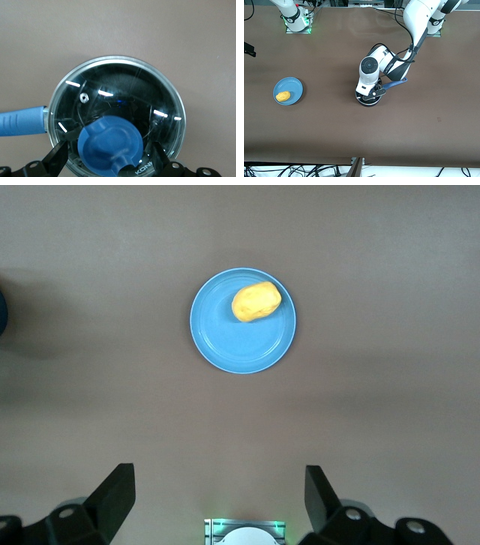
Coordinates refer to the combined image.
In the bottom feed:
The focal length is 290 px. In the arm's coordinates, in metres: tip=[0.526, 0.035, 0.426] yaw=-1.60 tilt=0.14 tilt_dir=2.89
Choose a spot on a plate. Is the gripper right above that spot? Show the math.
Plate: pixel (232, 339)
Where the gripper would land: (240, 344)
Error right in the picture ~ -0.015 m
Error up in the picture ~ 0.009 m
Picture right, in the arm's axes = (cos(yaw), sin(yaw)) = (cos(-1.60), sin(-1.60)) = (-0.029, -1.000)
Picture up, in the arm's axes = (-sin(yaw), cos(yaw)) = (1.000, -0.029)
Move = error right * picture right + error up * picture up = -0.015 * (-0.029, -1.000) + 0.009 * (1.000, -0.029) = (0.009, 0.015) m
Goal = tip + move = (0.526, 0.035) + (0.009, 0.015) = (0.535, 0.050) m
Length of the move = sqrt(0.009**2 + 0.015**2) = 0.017 m
Lined up (within 0.02 m)? 0.017 < 0.02, so yes
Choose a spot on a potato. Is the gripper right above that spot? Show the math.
Potato: pixel (256, 301)
Where the gripper would land: (240, 344)
Error right in the picture ~ 0.029 m
Error up in the picture ~ 0.084 m
Picture right, in the arm's axes = (cos(yaw), sin(yaw)) = (cos(-1.60), sin(-1.60)) = (-0.029, -1.000)
Picture up, in the arm's axes = (-sin(yaw), cos(yaw)) = (1.000, -0.029)
Move = error right * picture right + error up * picture up = 0.029 * (-0.029, -1.000) + 0.084 * (1.000, -0.029) = (0.083, -0.031) m
Goal = tip + move = (0.526, 0.035) + (0.083, -0.031) = (0.609, 0.004) m
Length of the move = sqrt(0.083**2 + (-0.031)**2) = 0.089 m
Lined up (within 0.02 m)? 0.089 >= 0.02, so no
